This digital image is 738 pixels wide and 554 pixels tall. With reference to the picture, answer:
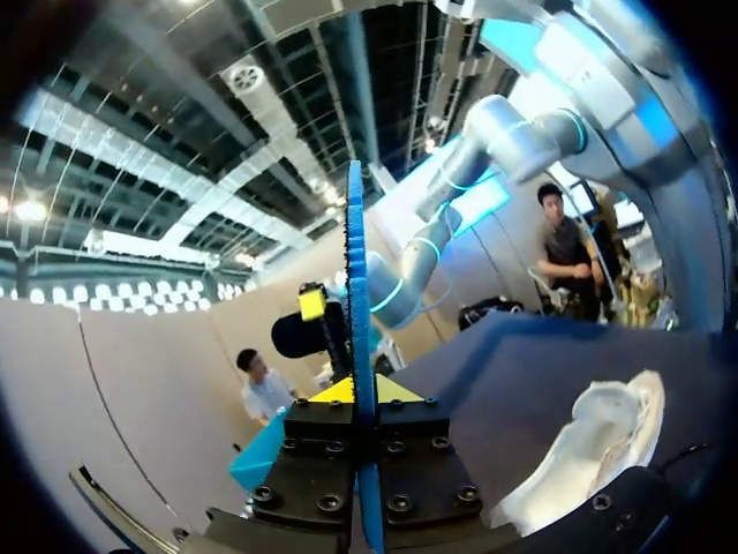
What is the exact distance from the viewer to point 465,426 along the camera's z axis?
42.4 cm

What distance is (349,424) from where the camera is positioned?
0.068 metres

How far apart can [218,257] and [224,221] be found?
4.125 feet

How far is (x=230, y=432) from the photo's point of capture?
1595mm

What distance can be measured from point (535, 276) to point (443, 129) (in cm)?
606.7

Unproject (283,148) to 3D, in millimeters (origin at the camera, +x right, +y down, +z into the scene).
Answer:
(-1697, -2718, 4196)

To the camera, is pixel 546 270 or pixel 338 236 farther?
pixel 338 236

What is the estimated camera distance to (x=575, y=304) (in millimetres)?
1504

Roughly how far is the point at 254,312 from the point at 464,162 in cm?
266.0

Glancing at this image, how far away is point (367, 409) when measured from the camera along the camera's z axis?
75 mm

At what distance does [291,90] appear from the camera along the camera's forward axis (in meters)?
3.444

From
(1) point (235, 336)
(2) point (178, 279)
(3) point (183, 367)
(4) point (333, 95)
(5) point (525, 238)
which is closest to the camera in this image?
(3) point (183, 367)

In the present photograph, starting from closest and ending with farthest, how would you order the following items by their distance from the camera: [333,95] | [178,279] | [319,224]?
[333,95], [178,279], [319,224]

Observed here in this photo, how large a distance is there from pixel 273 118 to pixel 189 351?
3.950 metres

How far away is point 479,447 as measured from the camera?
0.338 metres

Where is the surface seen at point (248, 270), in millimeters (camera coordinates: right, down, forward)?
(-3797, -387, 7177)

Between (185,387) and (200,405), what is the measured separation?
197 mm

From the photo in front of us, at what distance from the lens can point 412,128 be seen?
18.908ft

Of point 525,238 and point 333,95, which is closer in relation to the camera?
point 525,238

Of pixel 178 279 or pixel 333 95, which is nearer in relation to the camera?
pixel 333 95

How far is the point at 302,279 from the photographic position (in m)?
2.687

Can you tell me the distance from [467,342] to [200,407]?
6.579 ft

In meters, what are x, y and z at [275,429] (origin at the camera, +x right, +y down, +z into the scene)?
(-0.301, 0.482, 0.654)
